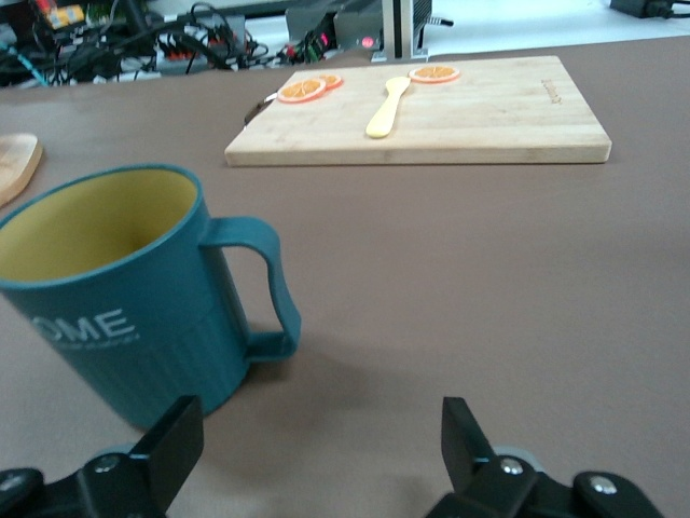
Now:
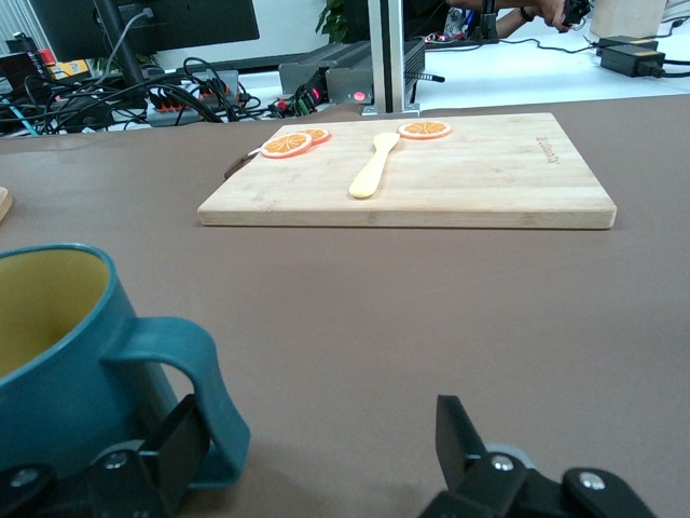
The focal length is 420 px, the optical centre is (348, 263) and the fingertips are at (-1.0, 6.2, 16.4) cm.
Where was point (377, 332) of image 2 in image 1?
[396, 251]
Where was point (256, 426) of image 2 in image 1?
[302, 318]
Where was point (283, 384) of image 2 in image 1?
[318, 291]
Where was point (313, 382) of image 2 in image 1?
[343, 289]
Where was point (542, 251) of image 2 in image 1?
[543, 183]
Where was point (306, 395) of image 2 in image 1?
[339, 298]
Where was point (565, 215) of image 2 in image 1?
[565, 150]
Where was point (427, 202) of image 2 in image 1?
[438, 140]
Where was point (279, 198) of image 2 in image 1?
[300, 139]
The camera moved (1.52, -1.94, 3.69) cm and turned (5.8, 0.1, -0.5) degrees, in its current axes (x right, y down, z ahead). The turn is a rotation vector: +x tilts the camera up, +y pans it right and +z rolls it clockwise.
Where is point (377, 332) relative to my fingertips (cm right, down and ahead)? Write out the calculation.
In image 1: (396, 251)
Lens distortion: small
Without the rotation = (396, 251) rotated by (-5.8, -0.1, 0.5) degrees = (395, 294)
Disparity in y = 294 - 332 = -38 px
Pixels from centre = 294 - 263 = 31 px
Depth = (focal length * move down - pixels from centre * move ahead) / disparity = (420 * (-1.94) - 31 * 3.69) / (-38) = (-814.8 - 114.39) / (-38) = -929.19 / (-38) = 24.5 cm
Right of the camera = (x - centre x) * depth / focal length = (377 - 348) * 24.5 / 420 = 1.7 cm
Down from the camera = (y - centre y) * depth / focal length = (332 - 263) * 24.5 / 420 = 4.0 cm
From the fingertips = (right, down, depth) - fingertips = (1.7, 4.0, 24.5) - (-1.0, 6.2, 16.4) = (2.7, -2.2, 8.1) cm
Between the fingers? no
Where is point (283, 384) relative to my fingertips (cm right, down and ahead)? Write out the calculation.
In image 1: (318, 291)
Lens distortion: small
Without the rotation = (318, 291) rotated by (-5.8, -0.1, 0.5) degrees = (316, 334)
Disparity in y = 334 - 384 = -50 px
Pixels from centre = 334 - 263 = 71 px
Depth = (focal length * move down - pixels from centre * move ahead) / disparity = (420 * (-1.94) - 71 * 3.69) / (-50) = (-814.8 - 261.99) / (-50) = -1076.79 / (-50) = 21.5 cm
Right of the camera = (x - centre x) * depth / focal length = (283 - 348) * 21.5 / 420 = -3.3 cm
Down from the camera = (y - centre y) * depth / focal length = (384 - 263) * 21.5 / 420 = 6.2 cm
From the fingertips = (right, down, depth) - fingertips = (-3.3, 6.2, 21.5) - (-1.0, 6.2, 16.4) = (-2.3, 0.0, 5.1) cm
Between the fingers? no
